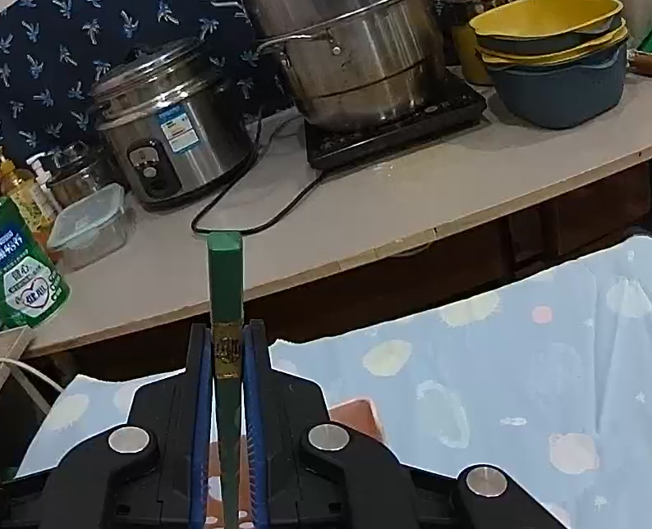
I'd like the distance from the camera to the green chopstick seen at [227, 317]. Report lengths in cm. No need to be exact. 11 centimeters
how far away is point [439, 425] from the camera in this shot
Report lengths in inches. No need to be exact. 15 inches
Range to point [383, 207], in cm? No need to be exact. 63 centimeters
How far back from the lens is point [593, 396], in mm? 342 millimeters
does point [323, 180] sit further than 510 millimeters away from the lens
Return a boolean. true
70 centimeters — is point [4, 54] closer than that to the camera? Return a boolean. false
